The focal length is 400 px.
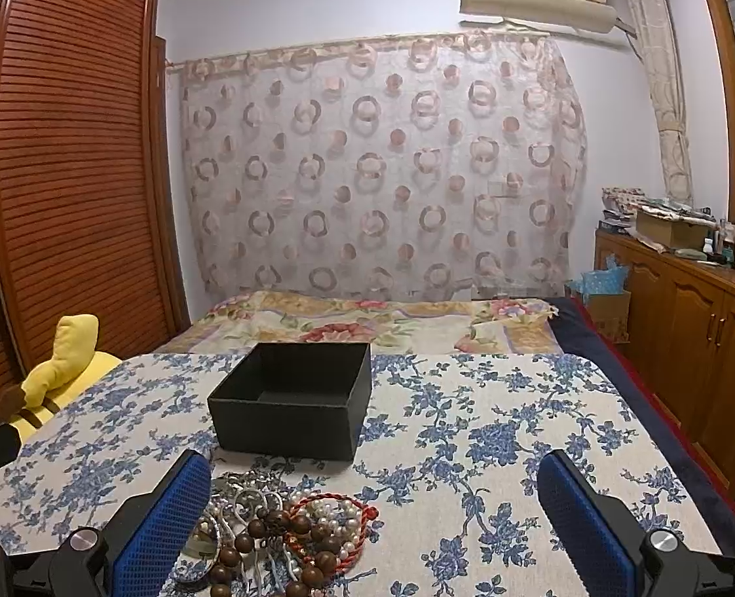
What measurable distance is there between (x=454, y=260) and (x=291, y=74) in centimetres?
142.7

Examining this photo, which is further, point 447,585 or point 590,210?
point 590,210

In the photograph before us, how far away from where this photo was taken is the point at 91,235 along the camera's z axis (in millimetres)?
1005

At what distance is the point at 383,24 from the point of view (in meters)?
1.900

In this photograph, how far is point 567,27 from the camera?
1754 mm

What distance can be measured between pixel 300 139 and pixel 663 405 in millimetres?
2257

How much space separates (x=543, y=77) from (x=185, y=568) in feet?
8.018

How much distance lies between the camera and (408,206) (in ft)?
7.170

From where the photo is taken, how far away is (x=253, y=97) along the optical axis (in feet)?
6.813

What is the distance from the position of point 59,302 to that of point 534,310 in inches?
61.50

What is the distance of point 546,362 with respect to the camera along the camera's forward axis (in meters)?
0.475

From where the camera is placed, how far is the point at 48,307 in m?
0.824

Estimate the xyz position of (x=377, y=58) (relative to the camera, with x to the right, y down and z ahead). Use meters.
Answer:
(0.050, -1.341, 1.959)

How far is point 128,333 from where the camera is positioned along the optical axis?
118.2cm

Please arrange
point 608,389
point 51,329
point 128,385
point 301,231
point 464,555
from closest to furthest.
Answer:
point 464,555
point 608,389
point 128,385
point 51,329
point 301,231

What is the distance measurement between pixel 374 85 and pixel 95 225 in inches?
63.50

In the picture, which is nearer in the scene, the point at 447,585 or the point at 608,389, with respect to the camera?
the point at 447,585

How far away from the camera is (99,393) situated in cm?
45.6

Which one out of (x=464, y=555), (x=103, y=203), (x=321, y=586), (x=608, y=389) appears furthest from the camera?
(x=103, y=203)

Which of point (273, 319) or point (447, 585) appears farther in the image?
point (273, 319)

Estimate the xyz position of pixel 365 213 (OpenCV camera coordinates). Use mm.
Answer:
(-14, -474, 2221)

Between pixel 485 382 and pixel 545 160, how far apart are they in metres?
1.953

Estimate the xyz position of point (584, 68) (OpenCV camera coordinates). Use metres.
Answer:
(1.229, -1.376, 1.813)
